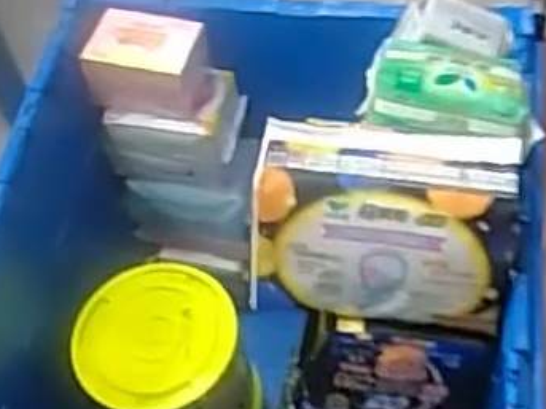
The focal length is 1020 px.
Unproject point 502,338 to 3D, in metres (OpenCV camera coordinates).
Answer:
(0.156, 0.091, 0.690)

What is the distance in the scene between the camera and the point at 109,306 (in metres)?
0.884

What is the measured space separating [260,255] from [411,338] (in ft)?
0.402

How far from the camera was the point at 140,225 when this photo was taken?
107.5 cm

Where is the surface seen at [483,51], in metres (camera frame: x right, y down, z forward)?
(0.170, -0.124, 0.811)

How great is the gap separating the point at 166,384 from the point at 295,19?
1.110 ft

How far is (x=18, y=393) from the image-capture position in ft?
2.827

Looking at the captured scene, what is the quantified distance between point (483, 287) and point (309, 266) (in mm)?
119

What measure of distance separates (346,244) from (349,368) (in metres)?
0.109

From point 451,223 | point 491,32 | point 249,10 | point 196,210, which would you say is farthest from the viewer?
point 196,210

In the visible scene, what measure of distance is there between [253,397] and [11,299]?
226mm

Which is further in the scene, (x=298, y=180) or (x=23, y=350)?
(x=23, y=350)

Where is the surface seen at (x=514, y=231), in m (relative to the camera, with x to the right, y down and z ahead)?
(0.163, 0.018, 0.679)

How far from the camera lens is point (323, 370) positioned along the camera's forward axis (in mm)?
755

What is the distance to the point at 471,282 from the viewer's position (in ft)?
2.247

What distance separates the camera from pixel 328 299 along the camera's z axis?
71.3 cm

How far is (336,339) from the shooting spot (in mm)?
732

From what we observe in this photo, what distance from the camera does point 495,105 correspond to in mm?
728

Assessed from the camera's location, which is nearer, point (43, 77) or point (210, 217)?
point (43, 77)

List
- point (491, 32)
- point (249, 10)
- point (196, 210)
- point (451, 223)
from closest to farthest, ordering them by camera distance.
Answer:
point (451, 223), point (491, 32), point (249, 10), point (196, 210)

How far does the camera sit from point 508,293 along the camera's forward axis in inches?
27.04

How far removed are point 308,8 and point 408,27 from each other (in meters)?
0.114

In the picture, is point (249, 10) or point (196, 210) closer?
point (249, 10)
